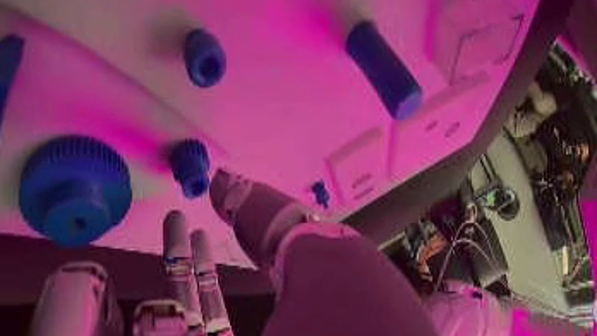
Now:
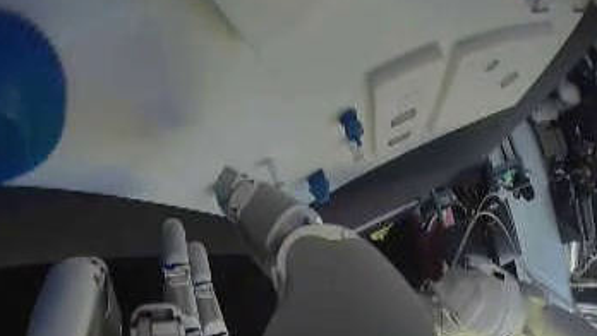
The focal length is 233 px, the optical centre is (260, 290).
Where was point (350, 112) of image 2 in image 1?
[319, 182]
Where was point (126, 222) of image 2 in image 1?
[148, 270]
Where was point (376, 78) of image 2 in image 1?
[333, 159]
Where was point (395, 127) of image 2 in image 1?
[357, 187]
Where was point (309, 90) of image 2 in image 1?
[284, 176]
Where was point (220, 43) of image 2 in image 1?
[224, 160]
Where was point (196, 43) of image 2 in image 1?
[210, 162]
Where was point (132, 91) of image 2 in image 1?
[169, 188]
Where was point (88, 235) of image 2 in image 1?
[117, 280]
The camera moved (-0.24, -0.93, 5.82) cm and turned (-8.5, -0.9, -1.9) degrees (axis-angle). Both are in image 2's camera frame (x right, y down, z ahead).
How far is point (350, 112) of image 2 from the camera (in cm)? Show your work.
In image 1: (319, 182)
Lens distortion: too large to triangulate
Depth by eye ~ 14.5 cm
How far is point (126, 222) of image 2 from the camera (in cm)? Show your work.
In image 1: (148, 270)
Lens distortion: too large to triangulate
Depth by eye ~ 18.2 cm
